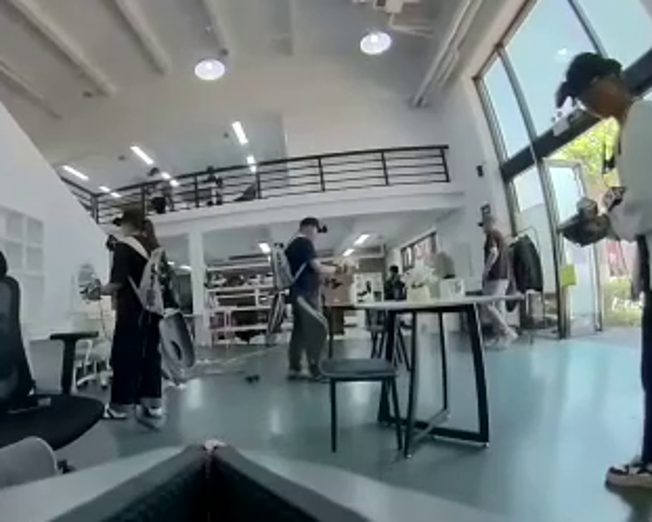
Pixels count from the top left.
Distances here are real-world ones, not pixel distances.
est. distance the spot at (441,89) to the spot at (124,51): 6.17 m
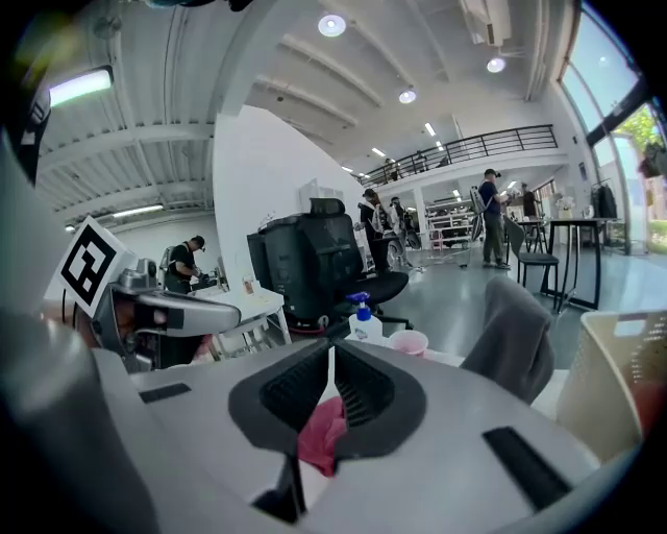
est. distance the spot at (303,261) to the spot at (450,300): 1.53 m
